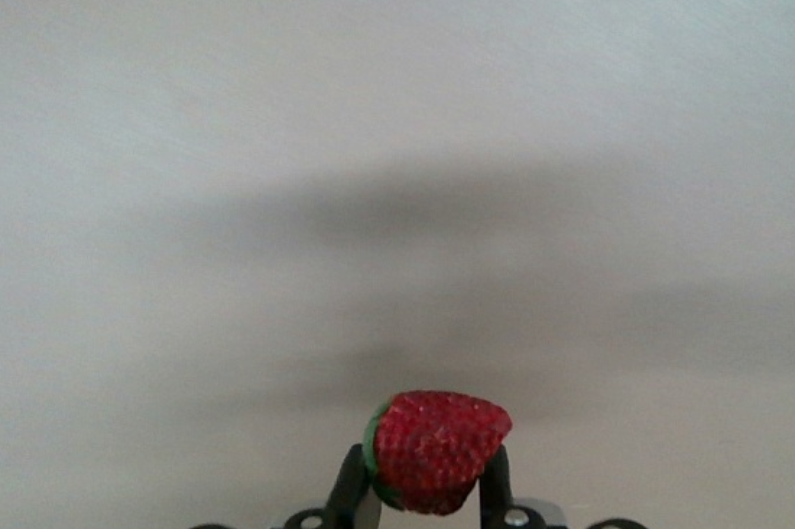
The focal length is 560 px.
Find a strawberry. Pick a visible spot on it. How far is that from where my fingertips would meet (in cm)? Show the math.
Where the fingertips would meet: pixel (427, 473), depth: about 16.4 cm
Strawberry: pixel (430, 440), depth: about 14.2 cm
Forward = object depth - fingertip depth = 14.2 - 16.4 = -2.2 cm
Right of the fingertips: about 0.2 cm
Down from the fingertips: about -1.7 cm
Distance = sqrt(forward^2 + right^2 + down^2) = sqrt((-2.2)^2 + 0.2^2 + (-1.7)^2) = 2.8 cm
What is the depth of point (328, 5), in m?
0.215
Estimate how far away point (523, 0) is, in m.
0.205
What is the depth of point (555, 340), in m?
0.243
